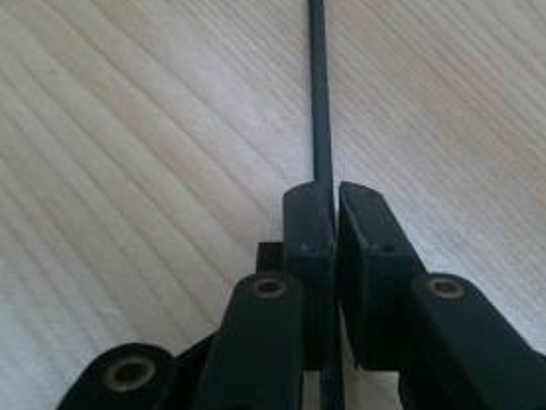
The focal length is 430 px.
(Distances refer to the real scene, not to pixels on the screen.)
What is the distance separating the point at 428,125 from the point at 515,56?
0.119ft

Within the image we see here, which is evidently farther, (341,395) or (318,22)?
(318,22)

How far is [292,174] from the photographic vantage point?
0.119 metres

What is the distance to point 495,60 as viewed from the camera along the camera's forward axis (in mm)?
124

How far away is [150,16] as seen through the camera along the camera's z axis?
13.8 cm

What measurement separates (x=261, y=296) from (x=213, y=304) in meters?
0.044

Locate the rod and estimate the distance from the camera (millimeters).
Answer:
[320, 77], 126 millimeters

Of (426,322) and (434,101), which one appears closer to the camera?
(426,322)

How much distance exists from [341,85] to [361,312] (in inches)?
2.87

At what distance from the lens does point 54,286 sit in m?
0.115

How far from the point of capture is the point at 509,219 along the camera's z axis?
0.111 meters

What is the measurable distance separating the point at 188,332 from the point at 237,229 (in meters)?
0.029

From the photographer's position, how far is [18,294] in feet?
0.378

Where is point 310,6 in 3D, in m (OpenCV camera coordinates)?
(0.012, -0.063, 0.134)

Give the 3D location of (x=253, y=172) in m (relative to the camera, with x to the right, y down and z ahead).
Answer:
(-0.005, -0.009, 0.120)

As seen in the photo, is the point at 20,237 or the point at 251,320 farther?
the point at 20,237

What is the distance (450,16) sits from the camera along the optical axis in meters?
0.130

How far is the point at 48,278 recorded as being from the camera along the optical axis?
0.116 m
